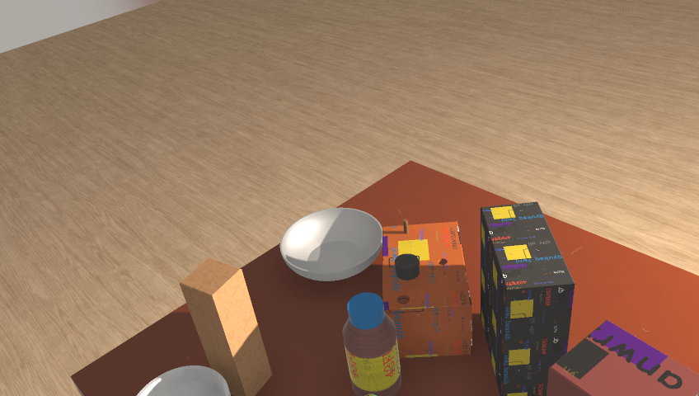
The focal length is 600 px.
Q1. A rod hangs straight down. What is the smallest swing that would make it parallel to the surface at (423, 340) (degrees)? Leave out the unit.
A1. 0

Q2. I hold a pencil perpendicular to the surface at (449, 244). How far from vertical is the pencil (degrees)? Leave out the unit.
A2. 0

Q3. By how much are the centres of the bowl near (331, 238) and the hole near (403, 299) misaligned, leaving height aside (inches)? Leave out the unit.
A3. 6.2

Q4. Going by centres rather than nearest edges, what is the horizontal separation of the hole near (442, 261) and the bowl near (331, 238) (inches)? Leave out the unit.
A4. 5.8

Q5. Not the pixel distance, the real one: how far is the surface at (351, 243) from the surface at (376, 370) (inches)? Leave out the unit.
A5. 9.0

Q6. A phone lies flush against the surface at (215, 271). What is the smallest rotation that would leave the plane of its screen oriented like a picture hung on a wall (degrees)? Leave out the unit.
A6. 90

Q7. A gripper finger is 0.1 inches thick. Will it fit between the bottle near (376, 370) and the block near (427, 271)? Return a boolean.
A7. true

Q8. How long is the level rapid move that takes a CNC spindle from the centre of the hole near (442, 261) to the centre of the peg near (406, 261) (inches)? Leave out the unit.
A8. 1.4

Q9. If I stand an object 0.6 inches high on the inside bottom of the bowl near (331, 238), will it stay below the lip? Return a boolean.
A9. true

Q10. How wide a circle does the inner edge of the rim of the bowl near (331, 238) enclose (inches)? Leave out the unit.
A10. 4.5

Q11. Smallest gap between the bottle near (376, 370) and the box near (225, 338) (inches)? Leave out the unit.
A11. 3.0

